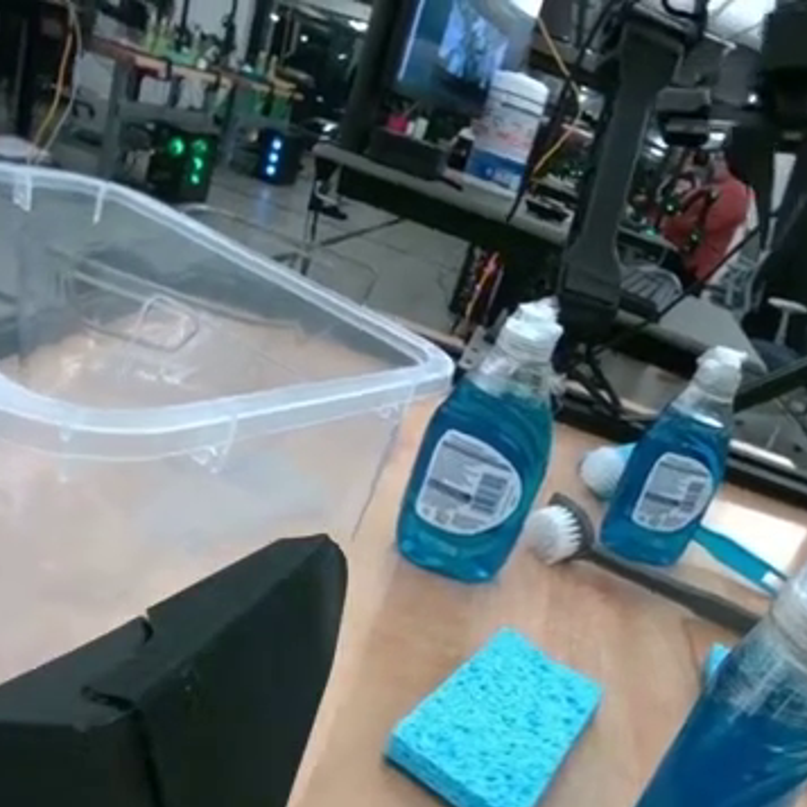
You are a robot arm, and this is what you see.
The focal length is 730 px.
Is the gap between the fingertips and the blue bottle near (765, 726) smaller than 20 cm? yes
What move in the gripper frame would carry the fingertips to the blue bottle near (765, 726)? 6.2 cm right / 9.9 cm down / 6.8 cm forward
